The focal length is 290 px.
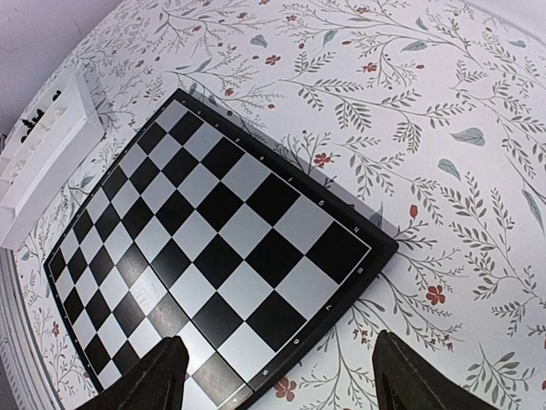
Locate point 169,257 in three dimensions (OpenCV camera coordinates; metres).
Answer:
(-0.087, 0.045, 0.228)

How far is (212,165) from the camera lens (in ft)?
0.809

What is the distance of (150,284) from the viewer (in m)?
0.224

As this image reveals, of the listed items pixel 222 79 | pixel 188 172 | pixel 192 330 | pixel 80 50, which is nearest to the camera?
pixel 192 330

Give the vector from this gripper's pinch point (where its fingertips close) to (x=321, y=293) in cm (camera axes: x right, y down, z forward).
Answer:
(2.9, 0.7, 9.1)

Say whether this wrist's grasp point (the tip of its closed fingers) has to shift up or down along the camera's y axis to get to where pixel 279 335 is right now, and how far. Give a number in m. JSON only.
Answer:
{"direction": "down", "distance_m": 0.036}

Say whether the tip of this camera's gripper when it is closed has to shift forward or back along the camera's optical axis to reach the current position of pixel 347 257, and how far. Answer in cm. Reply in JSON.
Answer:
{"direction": "forward", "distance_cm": 9.4}

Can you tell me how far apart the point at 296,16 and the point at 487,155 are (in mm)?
274

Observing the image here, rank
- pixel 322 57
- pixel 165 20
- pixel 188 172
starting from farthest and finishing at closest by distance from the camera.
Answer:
1. pixel 165 20
2. pixel 322 57
3. pixel 188 172

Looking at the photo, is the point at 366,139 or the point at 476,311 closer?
the point at 476,311

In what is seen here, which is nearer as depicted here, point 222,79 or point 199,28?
point 222,79

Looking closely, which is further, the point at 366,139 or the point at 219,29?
the point at 219,29

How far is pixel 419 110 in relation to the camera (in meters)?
0.225

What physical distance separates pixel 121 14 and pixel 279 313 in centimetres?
72.4

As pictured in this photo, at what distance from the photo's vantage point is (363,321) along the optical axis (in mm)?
184

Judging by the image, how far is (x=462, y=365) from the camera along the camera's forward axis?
5.93 inches

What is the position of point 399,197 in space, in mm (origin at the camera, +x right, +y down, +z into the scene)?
(95, -4, 206)

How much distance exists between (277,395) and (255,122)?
23.5 cm

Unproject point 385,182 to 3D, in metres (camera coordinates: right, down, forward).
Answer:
(0.085, -0.016, 0.214)

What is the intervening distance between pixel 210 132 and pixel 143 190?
85 millimetres

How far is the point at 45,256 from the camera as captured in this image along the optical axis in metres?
0.311

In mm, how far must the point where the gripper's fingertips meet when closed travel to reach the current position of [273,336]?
97

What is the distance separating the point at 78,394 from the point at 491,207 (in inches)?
17.44

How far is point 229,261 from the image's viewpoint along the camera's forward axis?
0.211 m

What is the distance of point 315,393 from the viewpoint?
0.175 meters

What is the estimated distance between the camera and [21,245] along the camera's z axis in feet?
1.125

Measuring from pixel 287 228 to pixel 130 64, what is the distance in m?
0.397
